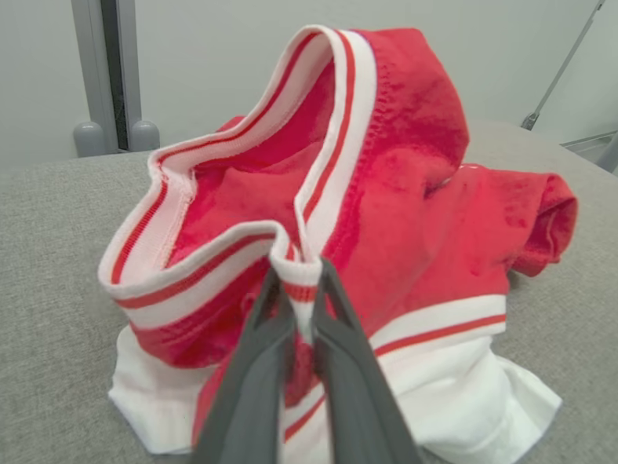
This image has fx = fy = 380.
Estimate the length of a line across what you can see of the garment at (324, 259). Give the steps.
Physical size ≈ 16.8 cm
Edges: (111, 241), (506, 275)
Apparent size = sqrt((506 - 111)^2 + (275 - 241)^2) = 396 px
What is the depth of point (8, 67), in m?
0.433
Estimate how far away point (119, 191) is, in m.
0.237
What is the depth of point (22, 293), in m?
0.163
